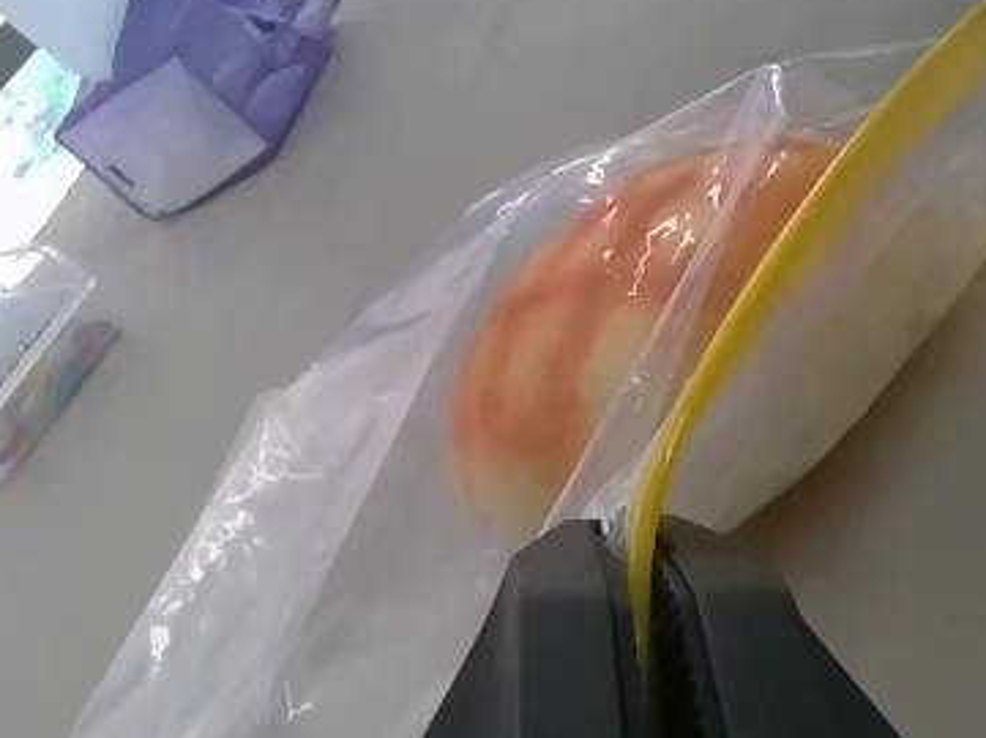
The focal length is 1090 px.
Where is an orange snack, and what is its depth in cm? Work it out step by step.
Location: (564, 337)
Opposite edges: (457, 473), (775, 142)
Apparent size = sqrt((775 - 457)**2 + (473 - 142)**2) = 459 px
Real size ~ 8.1 cm
Distance = focal length * real size / apparent size = 1090 * 8.1 / 459 = 19.2 cm
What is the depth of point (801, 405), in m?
0.167
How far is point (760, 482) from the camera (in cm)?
17.0
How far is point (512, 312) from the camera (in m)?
0.193
